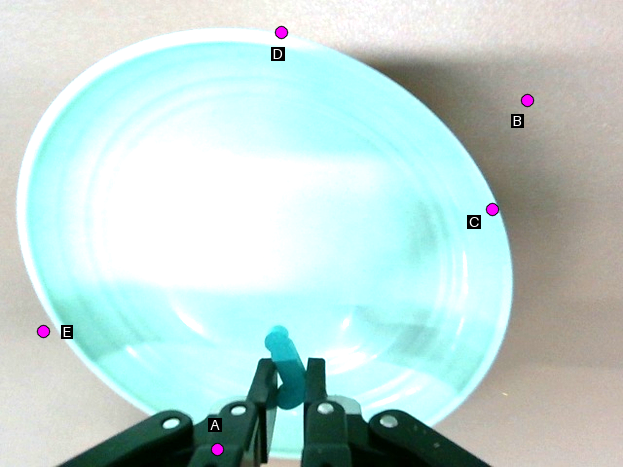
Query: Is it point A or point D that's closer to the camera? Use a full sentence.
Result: Between point A and point D, the one more in the foreground is point A.
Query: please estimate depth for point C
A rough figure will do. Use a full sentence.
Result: Point C appears at a camera distance of 5 in.
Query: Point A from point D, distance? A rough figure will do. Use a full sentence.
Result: The 3D distance between point A and point D comes to 5 in.
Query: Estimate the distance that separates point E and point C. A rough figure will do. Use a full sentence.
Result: A string stretched from point E to point C would measure 10 in.
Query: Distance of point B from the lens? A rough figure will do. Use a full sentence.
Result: From the viewpoint of this photo, point B is 5 in away.
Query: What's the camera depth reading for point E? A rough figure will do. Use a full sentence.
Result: The depth of point E is 9 in.
